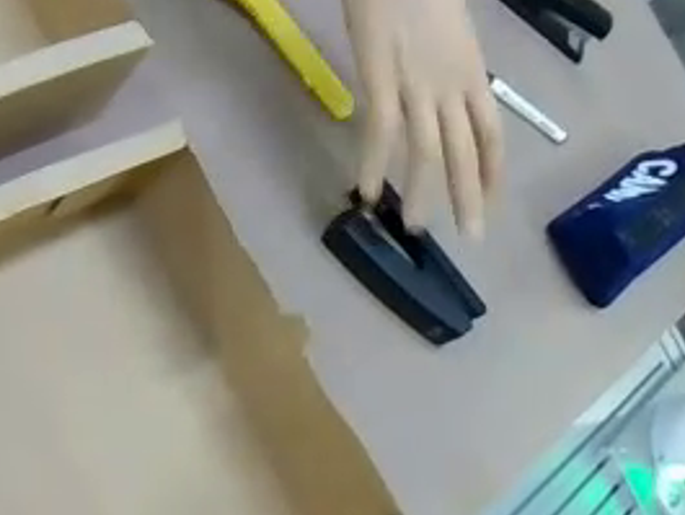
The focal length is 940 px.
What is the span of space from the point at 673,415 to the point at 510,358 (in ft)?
1.25

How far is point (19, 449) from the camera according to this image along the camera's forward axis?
44.6cm

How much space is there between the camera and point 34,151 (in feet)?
1.68

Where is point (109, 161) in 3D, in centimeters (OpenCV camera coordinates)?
(-11.0, -4.7, 43.7)

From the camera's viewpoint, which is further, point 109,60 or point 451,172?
point 451,172

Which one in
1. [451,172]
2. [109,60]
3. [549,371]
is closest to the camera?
[109,60]

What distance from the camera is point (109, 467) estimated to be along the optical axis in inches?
18.49

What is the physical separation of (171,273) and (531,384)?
0.29 metres

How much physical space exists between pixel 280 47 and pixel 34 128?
215mm

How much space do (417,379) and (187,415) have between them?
0.17 metres

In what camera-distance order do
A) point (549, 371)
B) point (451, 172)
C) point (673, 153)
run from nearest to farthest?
1. point (451, 172)
2. point (549, 371)
3. point (673, 153)

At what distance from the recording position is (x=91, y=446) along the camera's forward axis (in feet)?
1.54

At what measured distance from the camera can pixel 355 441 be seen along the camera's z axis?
18.35 inches

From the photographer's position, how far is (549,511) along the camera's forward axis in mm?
847

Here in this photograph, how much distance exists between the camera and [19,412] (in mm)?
454

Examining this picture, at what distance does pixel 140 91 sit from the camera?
573 mm

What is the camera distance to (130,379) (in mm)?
496

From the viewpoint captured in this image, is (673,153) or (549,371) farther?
(673,153)

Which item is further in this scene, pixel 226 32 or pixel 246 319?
pixel 226 32

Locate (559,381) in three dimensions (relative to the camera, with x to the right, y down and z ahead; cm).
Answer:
(16.6, 9.2, 69.7)

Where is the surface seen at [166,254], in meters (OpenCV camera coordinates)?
(-0.100, -0.003, 0.528)

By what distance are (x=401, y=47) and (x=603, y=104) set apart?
16.27 inches

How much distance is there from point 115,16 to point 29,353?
18.5cm
